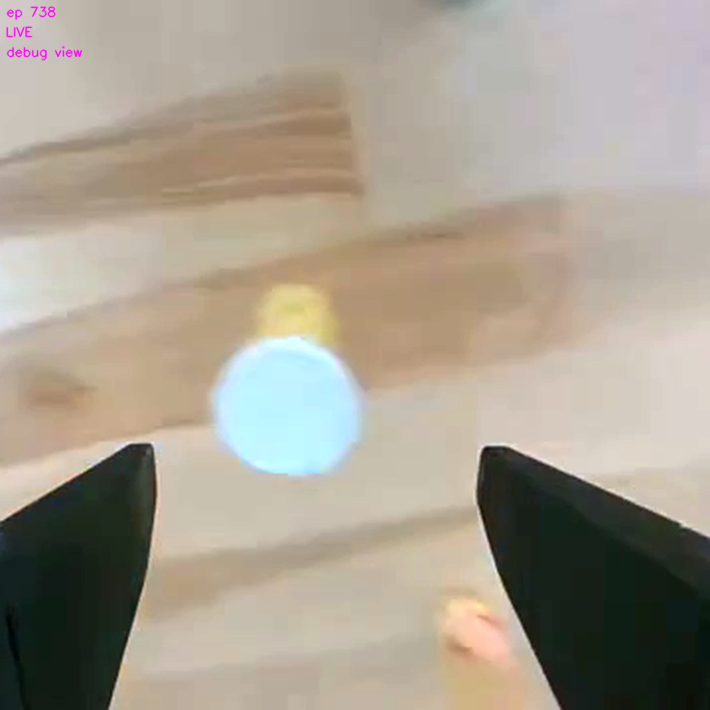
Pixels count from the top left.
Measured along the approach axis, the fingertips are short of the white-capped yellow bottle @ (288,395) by 0.010 m.
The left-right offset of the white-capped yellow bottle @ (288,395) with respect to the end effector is 0.005 m left.
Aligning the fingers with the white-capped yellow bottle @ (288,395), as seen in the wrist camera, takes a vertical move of 0.010 m up.
